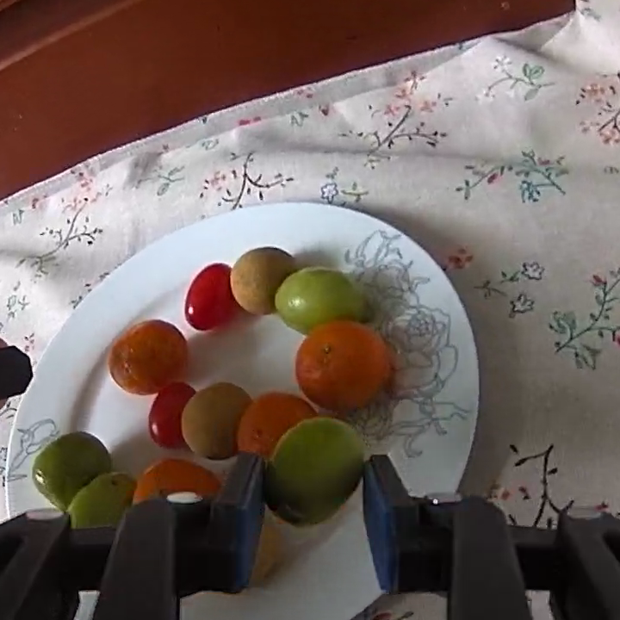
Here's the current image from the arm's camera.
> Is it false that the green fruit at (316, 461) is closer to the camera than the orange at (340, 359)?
no
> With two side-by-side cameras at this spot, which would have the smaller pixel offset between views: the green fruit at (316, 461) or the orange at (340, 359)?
the orange
